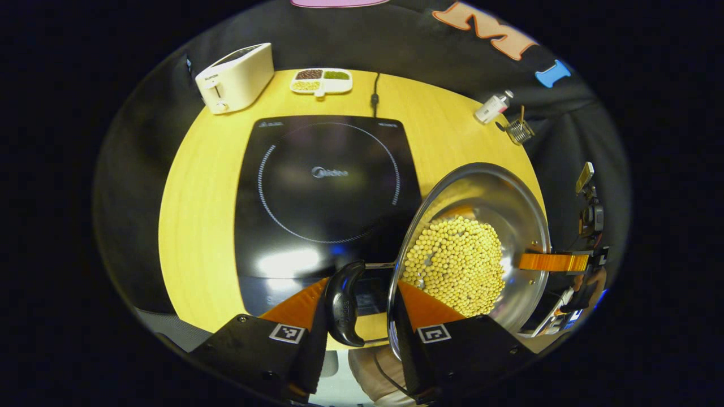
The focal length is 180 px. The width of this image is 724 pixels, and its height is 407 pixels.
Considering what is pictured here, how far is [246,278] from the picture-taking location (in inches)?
7.60

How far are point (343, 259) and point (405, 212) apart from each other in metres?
0.120

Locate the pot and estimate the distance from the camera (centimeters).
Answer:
[481,191], 18.1 centimeters

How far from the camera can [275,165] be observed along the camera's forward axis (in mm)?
245

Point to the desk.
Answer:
(192, 226)

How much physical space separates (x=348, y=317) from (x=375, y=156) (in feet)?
0.839

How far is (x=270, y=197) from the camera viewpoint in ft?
0.760

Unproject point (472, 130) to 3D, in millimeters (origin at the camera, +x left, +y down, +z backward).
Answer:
(-334, -265, -430)

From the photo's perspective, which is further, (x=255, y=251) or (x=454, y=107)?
(x=454, y=107)

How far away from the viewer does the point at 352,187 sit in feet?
0.847

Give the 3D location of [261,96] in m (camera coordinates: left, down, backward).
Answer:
(0.249, -0.307, -0.309)

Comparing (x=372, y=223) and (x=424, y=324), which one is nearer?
(x=424, y=324)

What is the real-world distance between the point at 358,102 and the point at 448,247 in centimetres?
39.1

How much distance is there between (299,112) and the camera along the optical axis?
1.049 ft

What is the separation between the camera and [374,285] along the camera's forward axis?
8.37 inches

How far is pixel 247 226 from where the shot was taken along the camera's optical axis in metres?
0.215

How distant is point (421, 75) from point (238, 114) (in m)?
0.539

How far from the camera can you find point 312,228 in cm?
23.1

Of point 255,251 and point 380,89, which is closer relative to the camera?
point 255,251
